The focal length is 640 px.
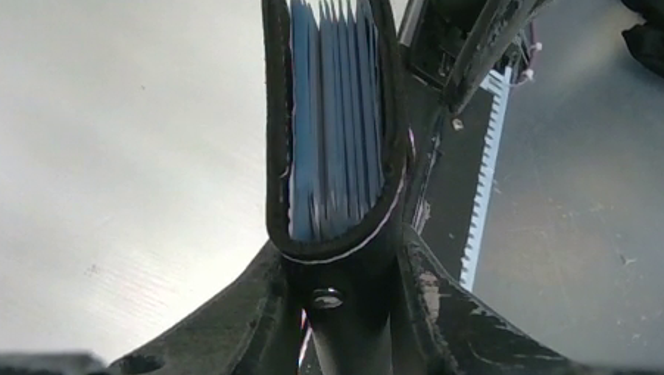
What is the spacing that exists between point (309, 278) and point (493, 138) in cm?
52.7

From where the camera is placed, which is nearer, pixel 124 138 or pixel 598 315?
pixel 124 138

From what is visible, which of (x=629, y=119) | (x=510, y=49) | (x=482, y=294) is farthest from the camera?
(x=629, y=119)

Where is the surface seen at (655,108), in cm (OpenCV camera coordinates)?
(39.8, -9.8, 76.3)

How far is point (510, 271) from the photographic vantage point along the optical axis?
556mm

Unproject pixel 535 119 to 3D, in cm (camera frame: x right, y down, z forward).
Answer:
(20.9, -7.0, 64.5)

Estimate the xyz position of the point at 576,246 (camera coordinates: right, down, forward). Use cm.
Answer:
(23.6, 5.6, 60.8)

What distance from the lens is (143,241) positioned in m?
0.419

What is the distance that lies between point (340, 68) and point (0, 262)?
32.5 cm

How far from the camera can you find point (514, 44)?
65.9cm

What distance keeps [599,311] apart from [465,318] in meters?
0.562

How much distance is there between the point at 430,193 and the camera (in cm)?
54.3

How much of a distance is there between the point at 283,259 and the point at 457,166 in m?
0.477

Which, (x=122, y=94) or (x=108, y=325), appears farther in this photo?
(x=122, y=94)

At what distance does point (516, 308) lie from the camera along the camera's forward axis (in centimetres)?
54.4

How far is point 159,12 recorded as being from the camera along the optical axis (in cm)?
48.2

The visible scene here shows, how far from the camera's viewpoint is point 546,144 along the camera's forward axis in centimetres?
63.9

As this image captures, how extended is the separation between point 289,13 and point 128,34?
36.8 centimetres

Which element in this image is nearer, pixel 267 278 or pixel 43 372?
pixel 43 372

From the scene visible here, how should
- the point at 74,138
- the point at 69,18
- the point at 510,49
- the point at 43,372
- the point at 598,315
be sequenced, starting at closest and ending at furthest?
the point at 43,372 < the point at 74,138 < the point at 69,18 < the point at 598,315 < the point at 510,49

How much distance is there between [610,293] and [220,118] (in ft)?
1.328

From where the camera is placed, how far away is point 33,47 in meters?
0.427

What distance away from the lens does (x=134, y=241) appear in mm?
416
